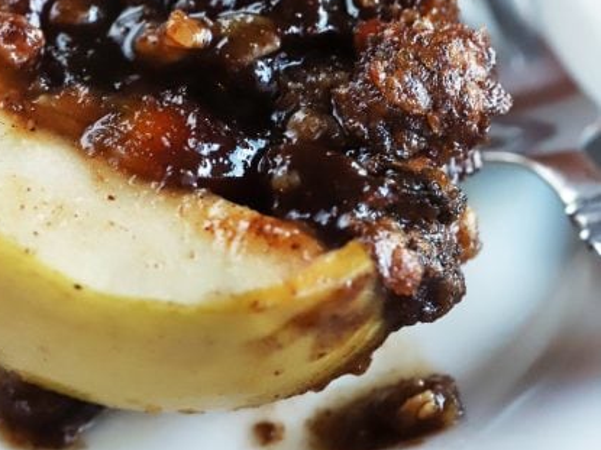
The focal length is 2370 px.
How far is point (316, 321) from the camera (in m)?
0.253
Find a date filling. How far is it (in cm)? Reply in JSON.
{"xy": [261, 88], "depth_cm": 27.0}
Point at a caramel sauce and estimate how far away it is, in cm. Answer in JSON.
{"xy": [387, 417], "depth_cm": 27.2}
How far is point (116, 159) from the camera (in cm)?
26.2
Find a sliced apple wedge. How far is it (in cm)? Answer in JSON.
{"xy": [106, 216], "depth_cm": 25.8}
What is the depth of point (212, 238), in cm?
25.5
